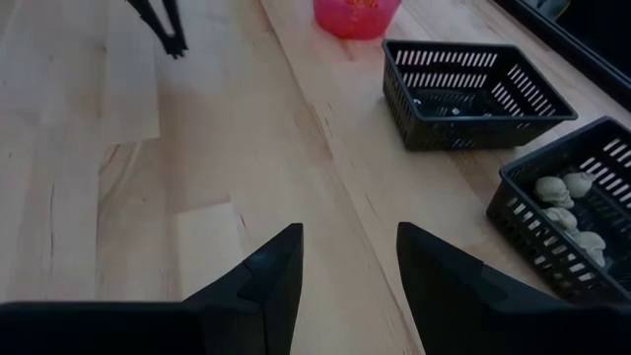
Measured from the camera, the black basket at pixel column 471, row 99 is 354 mm away.
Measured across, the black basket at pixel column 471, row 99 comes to 159 mm.
